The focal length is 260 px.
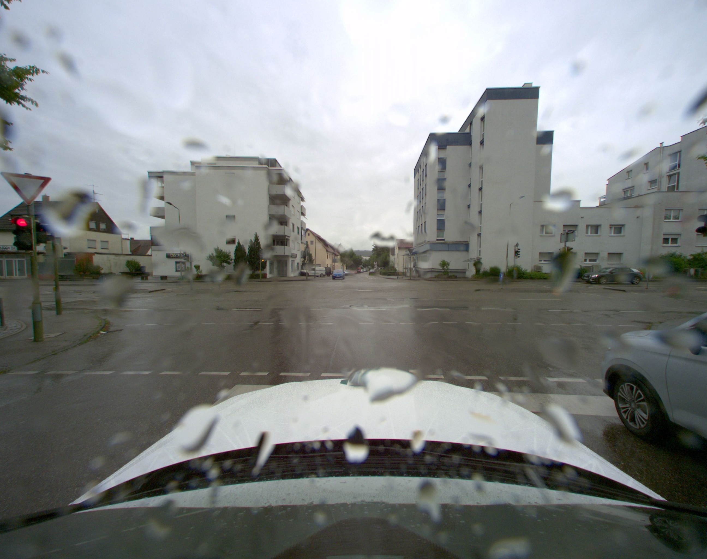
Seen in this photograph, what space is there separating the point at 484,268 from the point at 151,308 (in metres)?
31.5

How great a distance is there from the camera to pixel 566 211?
31.2 metres

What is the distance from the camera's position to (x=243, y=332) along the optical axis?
7.83 metres

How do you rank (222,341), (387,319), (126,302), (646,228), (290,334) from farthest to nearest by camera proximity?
(646,228) → (126,302) → (387,319) → (290,334) → (222,341)

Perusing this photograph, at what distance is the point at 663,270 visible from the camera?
27.7m

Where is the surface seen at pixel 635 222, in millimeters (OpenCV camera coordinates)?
(32399, -6447, 30898)

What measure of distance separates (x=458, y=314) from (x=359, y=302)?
18.0ft

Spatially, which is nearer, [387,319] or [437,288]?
[387,319]

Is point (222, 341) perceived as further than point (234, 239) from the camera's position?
No

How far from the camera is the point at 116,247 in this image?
137 ft

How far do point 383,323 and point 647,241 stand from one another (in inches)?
1554

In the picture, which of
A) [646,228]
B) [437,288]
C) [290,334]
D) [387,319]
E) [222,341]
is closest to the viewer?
[222,341]

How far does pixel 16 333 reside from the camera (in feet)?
25.2

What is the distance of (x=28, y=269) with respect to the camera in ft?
108

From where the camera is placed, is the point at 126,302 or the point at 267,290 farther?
the point at 267,290

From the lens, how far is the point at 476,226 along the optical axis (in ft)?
110

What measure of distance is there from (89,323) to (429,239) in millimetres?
34488

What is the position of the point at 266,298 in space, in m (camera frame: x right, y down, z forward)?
(-5.69, 1.27, 16.39)

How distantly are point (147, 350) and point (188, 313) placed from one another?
665cm

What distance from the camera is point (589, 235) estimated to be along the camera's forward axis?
3124 cm

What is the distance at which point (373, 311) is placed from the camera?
37.7ft

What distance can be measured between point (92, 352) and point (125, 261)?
44760 mm

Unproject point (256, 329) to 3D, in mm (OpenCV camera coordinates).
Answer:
(-3182, 1592, 8238)
